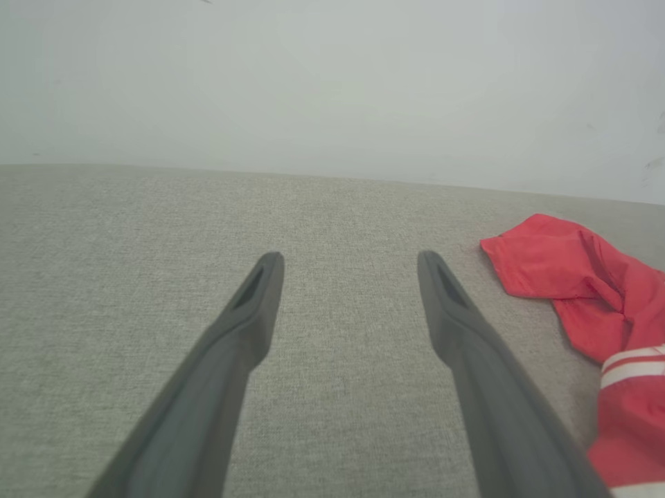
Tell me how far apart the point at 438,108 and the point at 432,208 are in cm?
25.5

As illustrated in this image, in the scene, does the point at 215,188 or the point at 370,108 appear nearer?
the point at 215,188

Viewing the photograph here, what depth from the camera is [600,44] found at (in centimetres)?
48.1

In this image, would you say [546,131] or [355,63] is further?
[546,131]

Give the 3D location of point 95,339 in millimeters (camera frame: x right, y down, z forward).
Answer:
(-130, 50, 194)

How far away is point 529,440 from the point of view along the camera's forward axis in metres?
0.053

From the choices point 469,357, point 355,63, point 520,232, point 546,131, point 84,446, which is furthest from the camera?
point 546,131

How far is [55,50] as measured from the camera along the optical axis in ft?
1.455

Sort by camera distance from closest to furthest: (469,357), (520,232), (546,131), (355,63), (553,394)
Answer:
(469,357)
(553,394)
(520,232)
(355,63)
(546,131)

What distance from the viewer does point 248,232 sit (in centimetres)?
28.6

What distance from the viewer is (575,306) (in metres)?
0.230

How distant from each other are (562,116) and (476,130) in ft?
0.525

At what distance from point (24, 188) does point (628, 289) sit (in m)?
0.515

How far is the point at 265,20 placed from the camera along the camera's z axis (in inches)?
17.36

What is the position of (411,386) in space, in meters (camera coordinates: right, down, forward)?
(0.044, 0.077, 0.186)

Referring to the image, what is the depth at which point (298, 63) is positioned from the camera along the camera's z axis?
0.475 metres

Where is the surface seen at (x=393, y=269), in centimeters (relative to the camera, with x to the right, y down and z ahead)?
(4.7, 1.6, 26.1)

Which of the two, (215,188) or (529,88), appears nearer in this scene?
(215,188)

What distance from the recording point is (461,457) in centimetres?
16.1

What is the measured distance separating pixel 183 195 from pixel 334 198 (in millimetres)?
147

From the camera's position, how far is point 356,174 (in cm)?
58.2

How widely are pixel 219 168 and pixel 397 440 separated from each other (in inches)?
19.66
